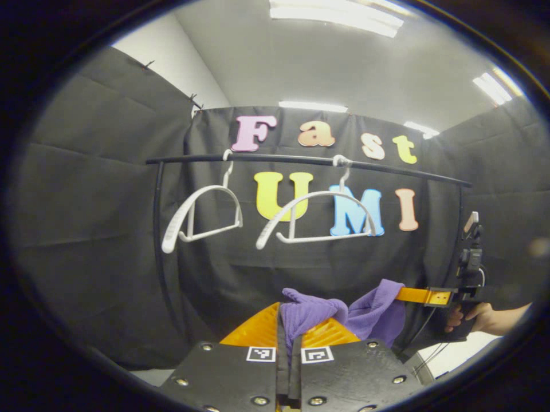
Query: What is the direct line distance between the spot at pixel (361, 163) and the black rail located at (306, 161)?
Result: 0.122 m
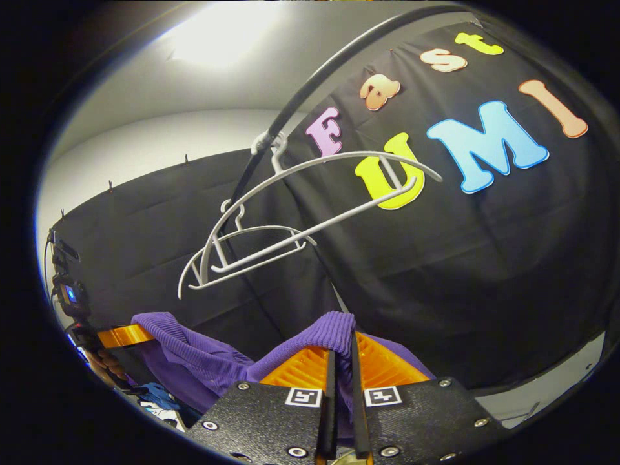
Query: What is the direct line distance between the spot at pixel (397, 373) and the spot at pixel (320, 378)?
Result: 0.037 m
